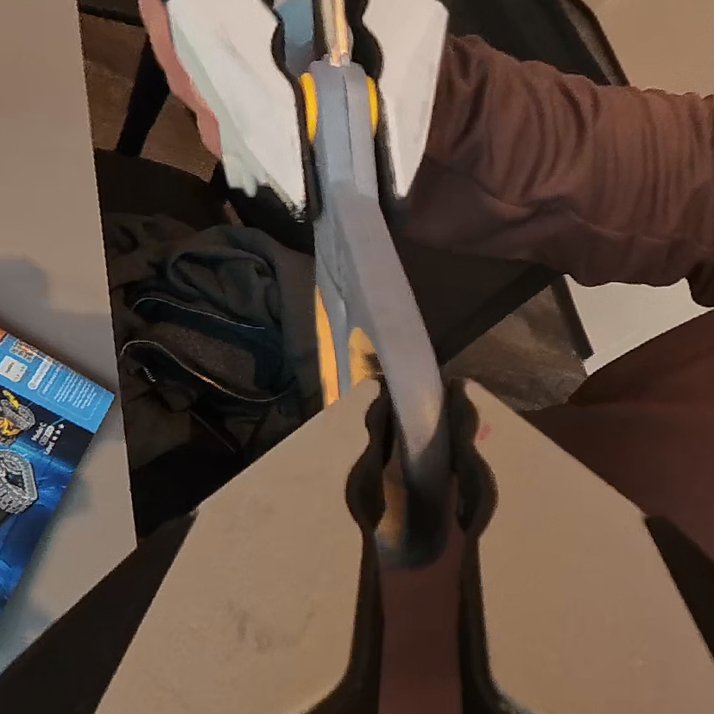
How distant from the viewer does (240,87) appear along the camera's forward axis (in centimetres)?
17.3

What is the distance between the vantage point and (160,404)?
0.835 meters

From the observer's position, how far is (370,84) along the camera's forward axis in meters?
0.166

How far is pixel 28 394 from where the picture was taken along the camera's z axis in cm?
42.8

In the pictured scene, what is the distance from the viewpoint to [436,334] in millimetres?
927

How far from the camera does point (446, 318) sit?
3.015 feet

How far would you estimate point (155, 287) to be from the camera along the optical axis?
2.643 feet

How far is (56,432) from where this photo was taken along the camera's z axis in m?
0.425
